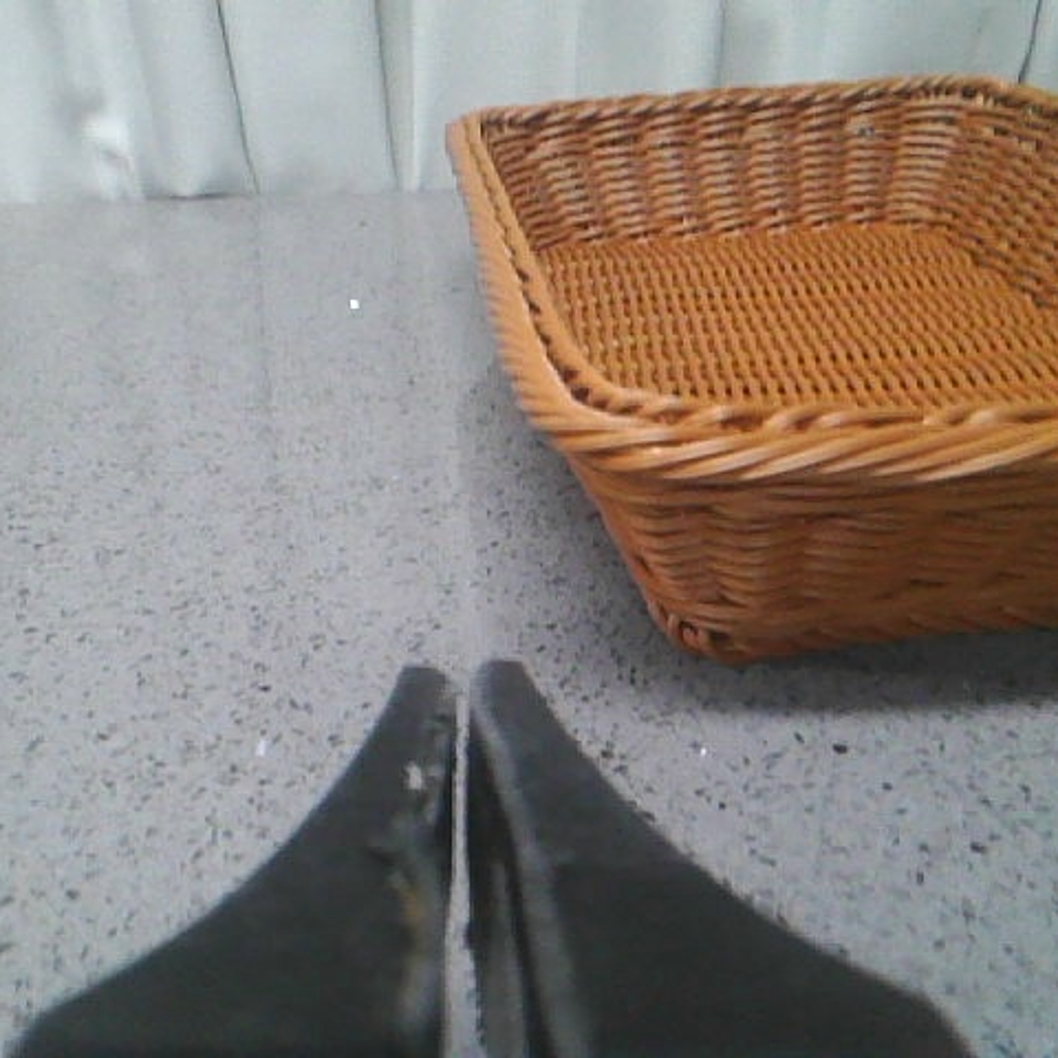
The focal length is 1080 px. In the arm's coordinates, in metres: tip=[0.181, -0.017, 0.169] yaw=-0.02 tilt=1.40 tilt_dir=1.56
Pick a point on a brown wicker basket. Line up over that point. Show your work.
Brown wicker basket: pixel (805, 422)
Going straight down, the gripper lands: below the picture
Error right in the picture ≈ 0.060 m
Error up in the picture ≈ 0.080 m
Picture right, in the arm's axes = (cos(yaw), sin(yaw)) = (cos(-0.02), sin(-0.02)) = (1.000, -0.020)
Picture up, in the arm's axes = (-sin(yaw), cos(yaw)) = (0.020, 1.000)
Move = error right · picture right + error up · picture up = 0.060 · (1.000, -0.020) + 0.080 · (0.020, 1.000) = (0.062, 0.079) m
New position = tip + move = (0.181, -0.017) + (0.062, 0.079) = (0.243, 0.062) m
Length of the move = √(0.062² + 0.079²) = 0.100 m
Lined up before moving (within 0.02 m)? 0.100 ≥ 0.02, so no
